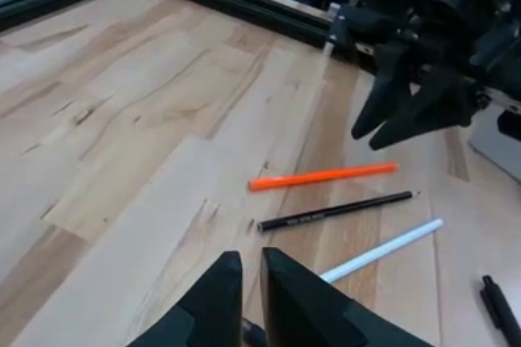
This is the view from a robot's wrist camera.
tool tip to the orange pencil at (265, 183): 0.232 m
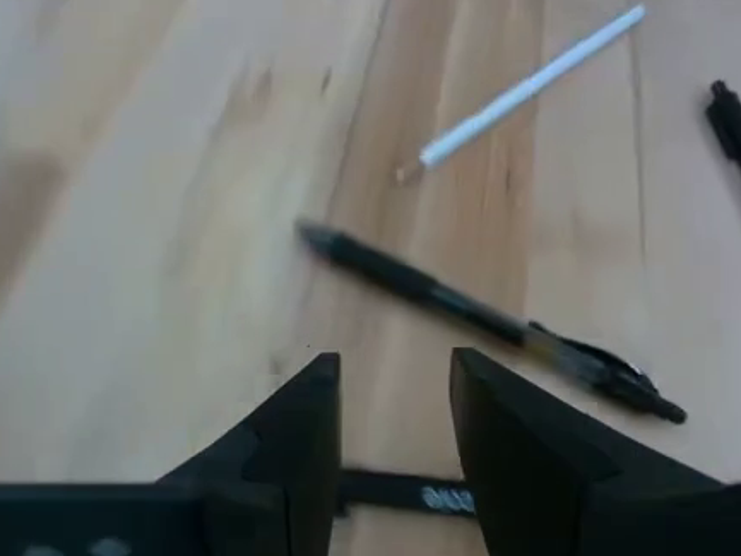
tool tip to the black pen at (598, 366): 0.100 m
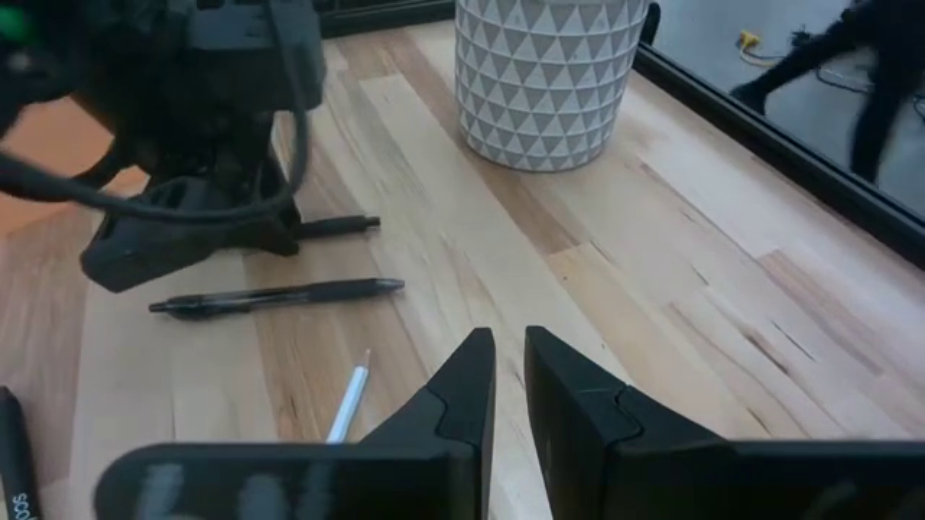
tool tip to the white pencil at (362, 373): 0.151 m
